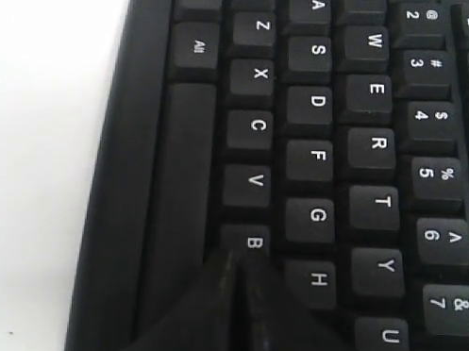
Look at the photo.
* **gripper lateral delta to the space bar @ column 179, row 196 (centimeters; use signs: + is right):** -1.7
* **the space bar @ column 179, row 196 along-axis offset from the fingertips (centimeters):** 3.1
